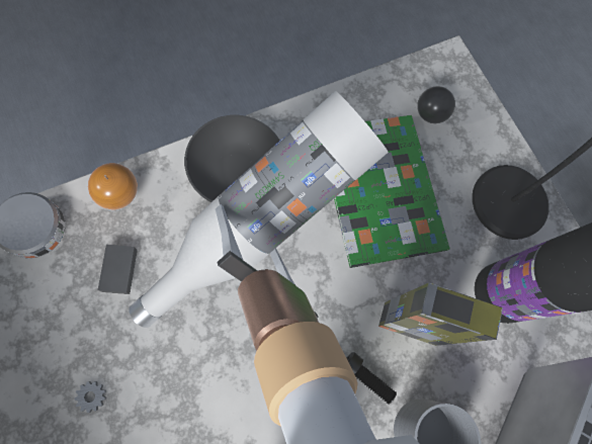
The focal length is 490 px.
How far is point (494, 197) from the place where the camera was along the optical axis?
73.9 centimetres

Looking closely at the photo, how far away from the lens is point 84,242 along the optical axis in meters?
0.68

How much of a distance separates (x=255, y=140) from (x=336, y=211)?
161mm

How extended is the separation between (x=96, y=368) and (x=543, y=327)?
617mm

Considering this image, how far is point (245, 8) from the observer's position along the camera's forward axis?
178.1cm

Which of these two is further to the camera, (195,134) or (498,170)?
(498,170)

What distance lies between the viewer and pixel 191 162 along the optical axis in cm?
70.0

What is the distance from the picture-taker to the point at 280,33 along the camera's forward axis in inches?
69.51

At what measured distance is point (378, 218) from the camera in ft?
2.36

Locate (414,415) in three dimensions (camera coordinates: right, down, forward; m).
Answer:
(0.143, 0.233, 0.599)

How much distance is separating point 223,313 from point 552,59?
5.719ft

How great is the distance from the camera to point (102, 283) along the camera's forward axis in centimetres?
64.8

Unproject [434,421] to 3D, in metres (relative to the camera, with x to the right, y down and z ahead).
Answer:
(0.183, 0.263, 0.655)

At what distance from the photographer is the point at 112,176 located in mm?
649

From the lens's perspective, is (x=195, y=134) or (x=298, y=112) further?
(x=298, y=112)

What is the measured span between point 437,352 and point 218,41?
1.41 metres

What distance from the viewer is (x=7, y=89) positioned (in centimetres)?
160.7

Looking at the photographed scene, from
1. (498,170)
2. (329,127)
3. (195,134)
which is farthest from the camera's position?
(498,170)

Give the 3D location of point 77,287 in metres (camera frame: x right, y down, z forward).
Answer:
(-0.294, 0.088, 0.662)

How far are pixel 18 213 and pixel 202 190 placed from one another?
0.24m

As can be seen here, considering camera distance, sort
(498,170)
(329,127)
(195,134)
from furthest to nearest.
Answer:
(498,170)
(195,134)
(329,127)

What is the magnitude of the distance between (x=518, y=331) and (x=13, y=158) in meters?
1.51
